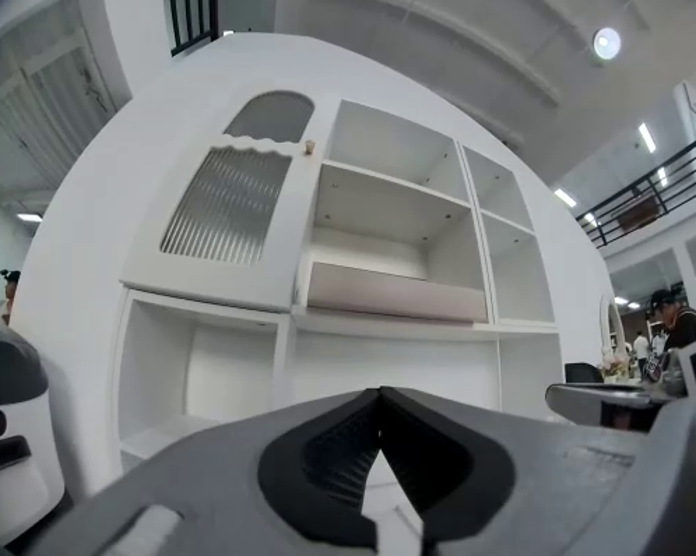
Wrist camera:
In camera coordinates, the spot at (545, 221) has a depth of 102.6 cm.
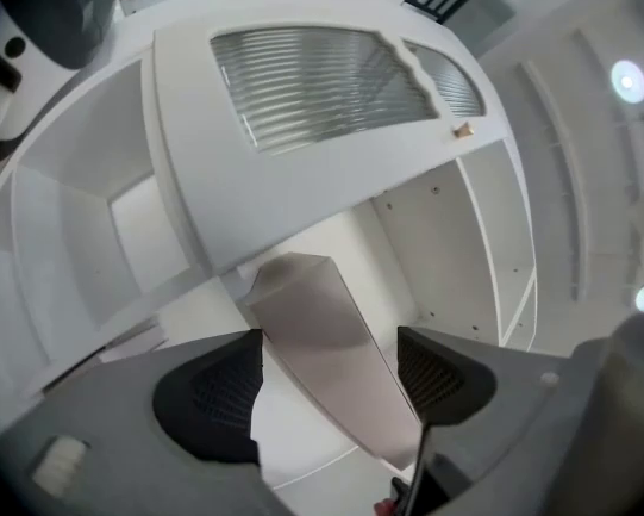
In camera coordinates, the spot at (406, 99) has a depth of 16.3 cm.
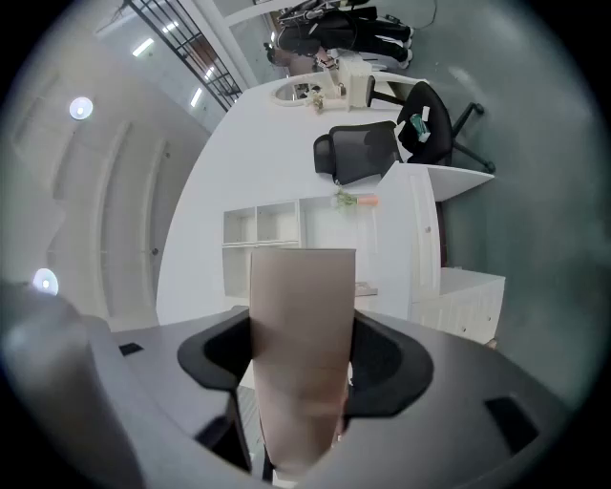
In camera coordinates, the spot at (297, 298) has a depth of 7.4 cm.
